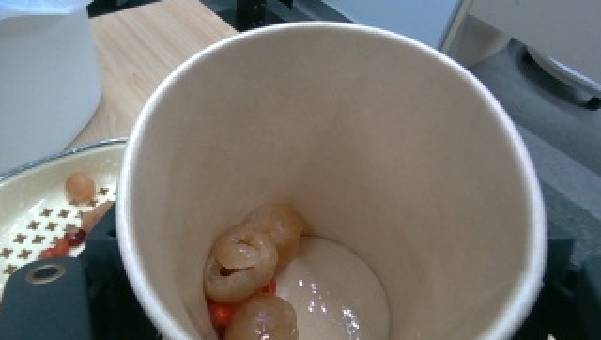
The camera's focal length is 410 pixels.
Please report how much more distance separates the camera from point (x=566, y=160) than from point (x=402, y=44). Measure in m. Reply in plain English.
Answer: The distance from the camera to point (x=566, y=160) exceeds that to point (x=402, y=44) by 1.380m.
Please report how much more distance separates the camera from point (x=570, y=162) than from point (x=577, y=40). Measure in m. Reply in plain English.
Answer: The distance from the camera to point (x=570, y=162) exceeds that to point (x=577, y=40) by 0.253m.
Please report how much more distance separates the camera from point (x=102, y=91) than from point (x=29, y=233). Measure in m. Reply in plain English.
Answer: The distance from the camera to point (x=102, y=91) exceeds that to point (x=29, y=233) by 0.247m.
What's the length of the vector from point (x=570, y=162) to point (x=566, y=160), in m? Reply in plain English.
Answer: The distance separating point (x=570, y=162) and point (x=566, y=160) is roughly 0.013m.
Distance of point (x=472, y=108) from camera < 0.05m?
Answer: no
